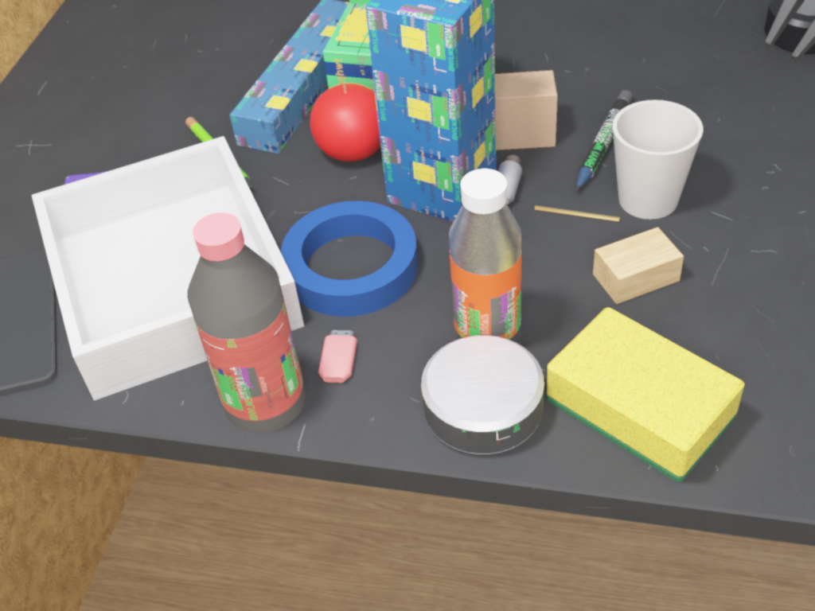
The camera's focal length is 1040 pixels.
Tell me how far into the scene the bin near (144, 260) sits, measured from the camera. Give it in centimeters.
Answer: 87.4 centimetres.
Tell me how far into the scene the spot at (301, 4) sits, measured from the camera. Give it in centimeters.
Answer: 113.8 centimetres.
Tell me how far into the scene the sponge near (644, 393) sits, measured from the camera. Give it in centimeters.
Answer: 69.7 centimetres.
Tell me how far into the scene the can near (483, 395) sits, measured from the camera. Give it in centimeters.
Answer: 71.1 centimetres.
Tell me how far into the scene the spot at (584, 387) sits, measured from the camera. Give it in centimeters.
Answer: 70.5 centimetres.
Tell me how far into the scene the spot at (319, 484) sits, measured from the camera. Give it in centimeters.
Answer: 163.0 centimetres.
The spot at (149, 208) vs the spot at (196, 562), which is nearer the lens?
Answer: The spot at (149, 208).
